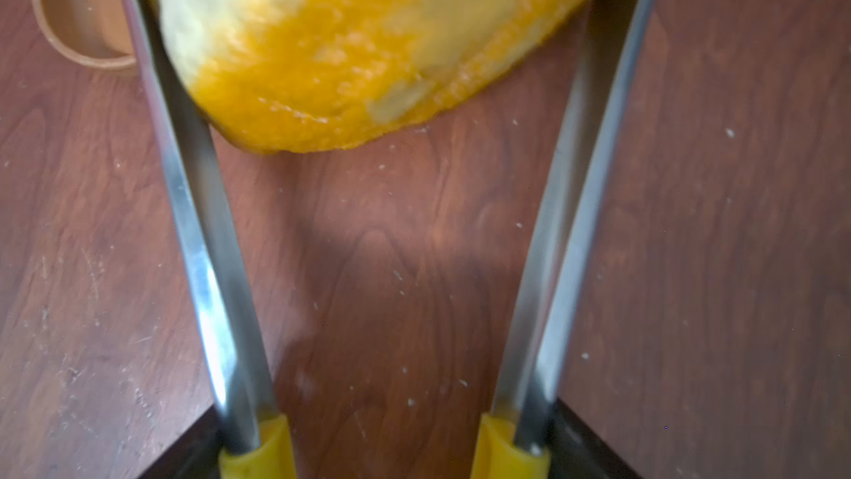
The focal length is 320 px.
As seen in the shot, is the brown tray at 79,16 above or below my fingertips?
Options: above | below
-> above
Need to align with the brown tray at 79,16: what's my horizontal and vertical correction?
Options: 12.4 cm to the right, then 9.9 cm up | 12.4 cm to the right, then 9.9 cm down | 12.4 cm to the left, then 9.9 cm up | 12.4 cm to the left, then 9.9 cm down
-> 12.4 cm to the left, then 9.9 cm up
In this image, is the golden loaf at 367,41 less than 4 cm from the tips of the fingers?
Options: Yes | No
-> No
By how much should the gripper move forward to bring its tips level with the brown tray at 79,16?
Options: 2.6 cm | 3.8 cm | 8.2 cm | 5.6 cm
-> 8.2 cm
